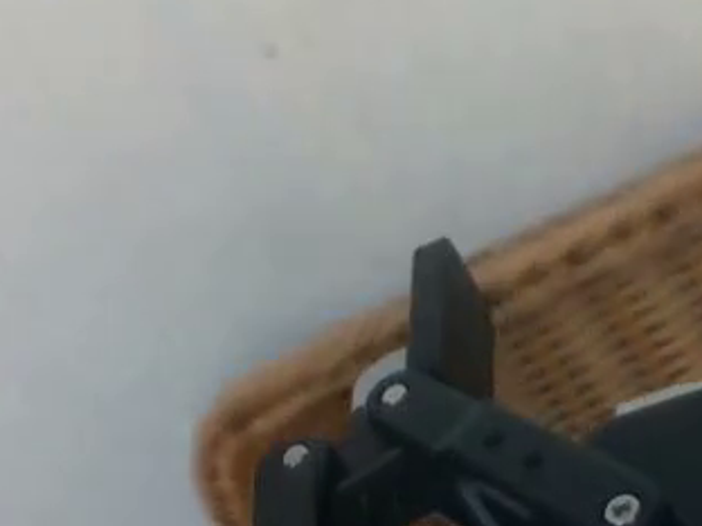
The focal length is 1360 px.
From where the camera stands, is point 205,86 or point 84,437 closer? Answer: Point 205,86
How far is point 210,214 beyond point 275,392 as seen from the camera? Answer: ~5.7 cm
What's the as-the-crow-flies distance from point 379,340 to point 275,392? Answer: ~3.1 cm
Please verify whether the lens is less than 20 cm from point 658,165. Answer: No
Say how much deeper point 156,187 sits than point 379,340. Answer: ~6.5 cm
